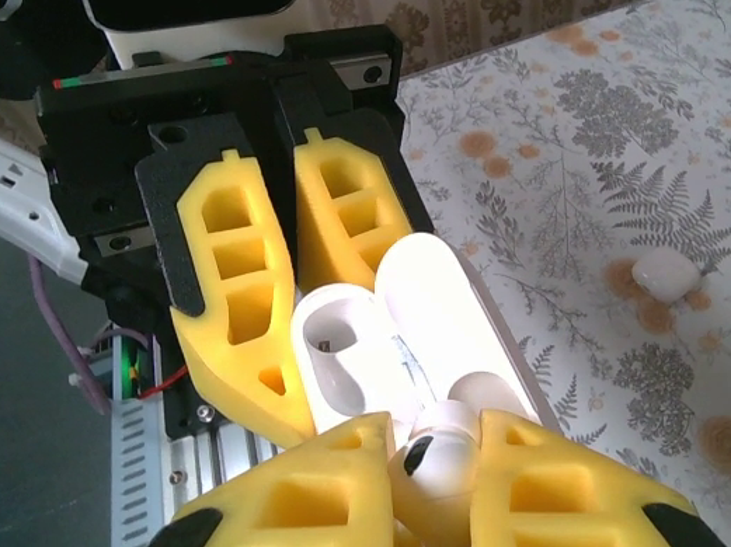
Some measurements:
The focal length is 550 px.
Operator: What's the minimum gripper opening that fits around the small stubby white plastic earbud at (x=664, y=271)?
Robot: 0.04 metres.
